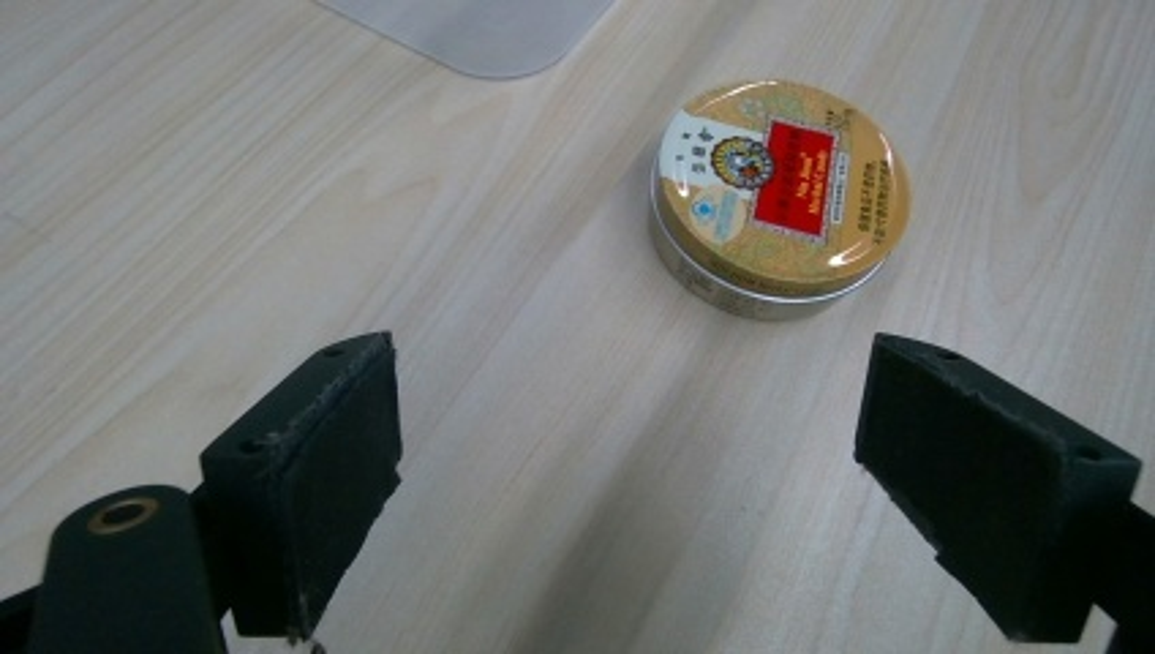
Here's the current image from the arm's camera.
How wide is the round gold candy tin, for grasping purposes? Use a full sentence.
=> Measured across, the round gold candy tin comes to 0.070m.
